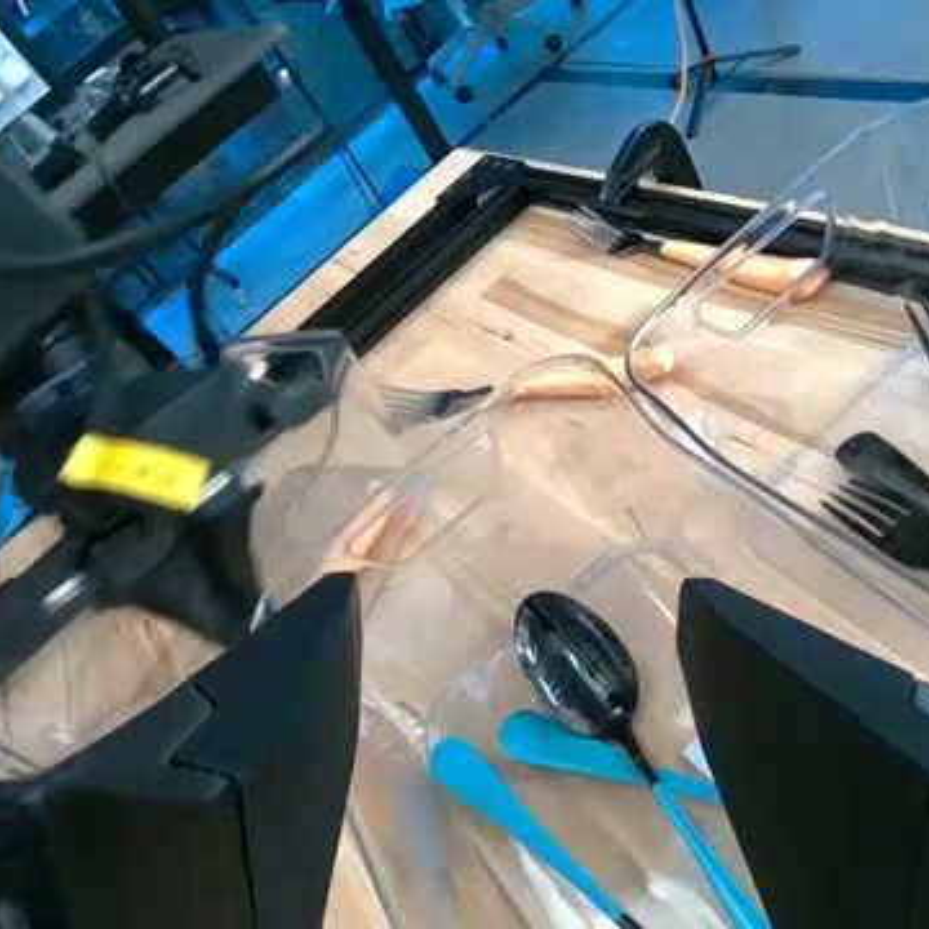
<question>Is the orange-handled fork at (442, 406) positioned to the left or right of the gripper in this frame? Use a full sentence.</question>
<answer>Relative to the gripper, the orange-handled fork at (442, 406) is on the left.</answer>
<question>how far do I still have to push forward to be even with the orange-handled fork at (442, 406)
Use a full sentence.</question>
<answer>In the gripper's forward direction, the gap from the tips to the orange-handled fork at (442, 406) measures 0.426 metres.</answer>
